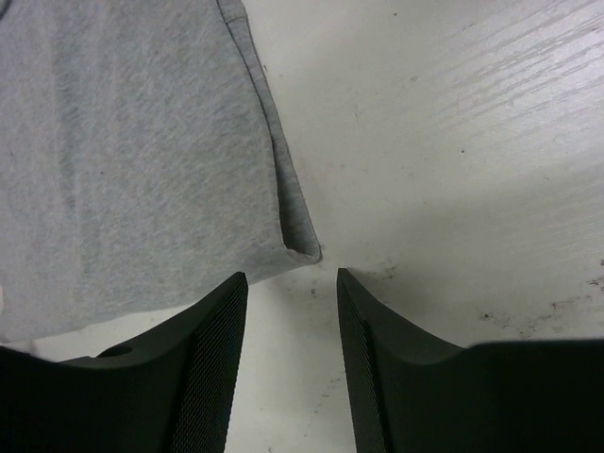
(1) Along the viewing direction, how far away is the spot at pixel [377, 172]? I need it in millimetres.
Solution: Roughly 137 millimetres.
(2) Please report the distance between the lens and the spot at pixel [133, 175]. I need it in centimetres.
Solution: Roughly 21.8 centimetres.
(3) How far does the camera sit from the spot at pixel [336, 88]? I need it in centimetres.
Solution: Roughly 14.0 centimetres.
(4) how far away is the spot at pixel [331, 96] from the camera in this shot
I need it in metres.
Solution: Roughly 0.141 metres.
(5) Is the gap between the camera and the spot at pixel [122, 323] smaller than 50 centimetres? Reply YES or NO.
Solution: YES.
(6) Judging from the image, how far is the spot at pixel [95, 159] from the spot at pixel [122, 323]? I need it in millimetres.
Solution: Roughly 111 millimetres.
